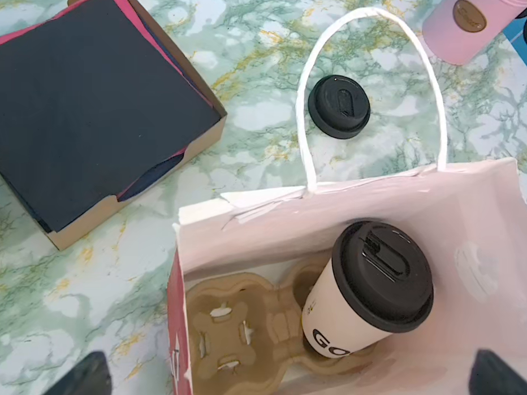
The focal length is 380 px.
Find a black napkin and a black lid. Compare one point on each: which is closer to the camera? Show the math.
Black napkin: at (74, 108), depth ~ 36.1 cm
Black lid: at (383, 274), depth ~ 26.5 cm
Comparison: 26.5 < 36.1
Closer to the camera: black lid
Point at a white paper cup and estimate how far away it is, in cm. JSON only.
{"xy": [356, 308], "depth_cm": 25.9}
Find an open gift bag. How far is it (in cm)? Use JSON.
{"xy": [502, 248], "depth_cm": 27.4}
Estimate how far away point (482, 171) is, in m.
0.26
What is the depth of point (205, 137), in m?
0.40
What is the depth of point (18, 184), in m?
0.33
